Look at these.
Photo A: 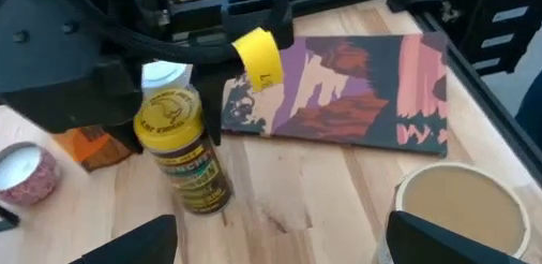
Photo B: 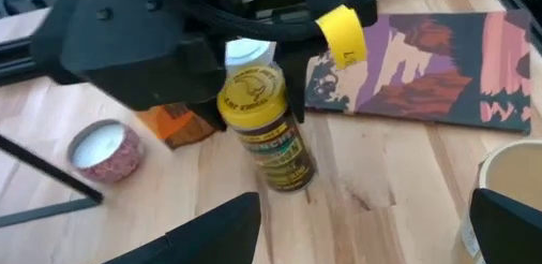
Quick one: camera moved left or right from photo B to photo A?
right
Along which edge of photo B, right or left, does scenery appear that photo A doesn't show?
left
